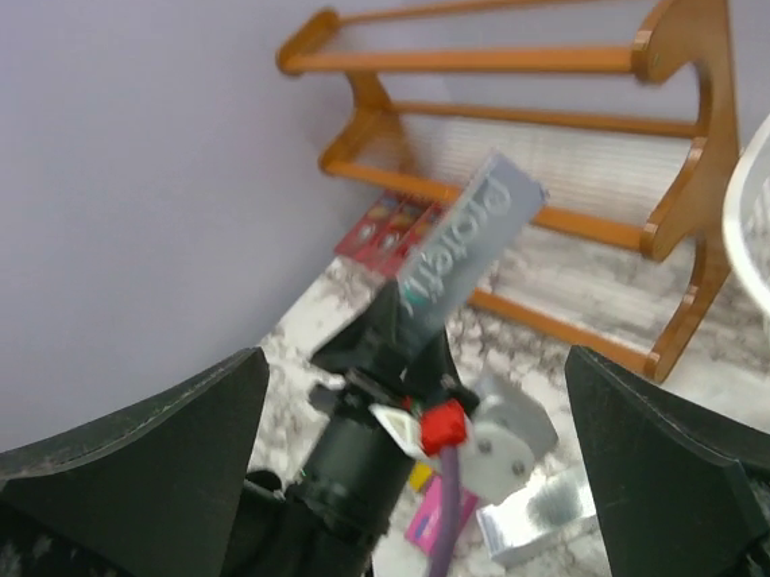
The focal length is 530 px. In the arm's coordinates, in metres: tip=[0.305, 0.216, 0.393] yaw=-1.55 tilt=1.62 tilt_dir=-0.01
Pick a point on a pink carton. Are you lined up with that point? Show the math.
Pink carton: at (421, 533)
Spot straight below the gripper: below the picture
Gap right in the picture ≈ -0.171 m
Gap up in the picture ≈ 0.083 m
Picture right, in the arm's axes = (cos(yaw), sin(yaw)) = (cos(-1.55), sin(-1.55)) = (0.021, -1.000)
Picture up, in the arm's axes = (-sin(yaw), cos(yaw)) = (1.000, 0.021)
Move = gap right × picture right + gap up × picture up = -0.171 × (0.021, -1.000) + 0.083 × (1.000, 0.021) = (0.079, 0.173) m
Target = tip + move = (0.305, 0.216) + (0.079, 0.173) = (0.384, 0.389) m
Length of the move = √(0.079² + 0.173²) = 0.190 m
Lined up (within 0.02 m)? 0.190 ≥ 0.02, so no
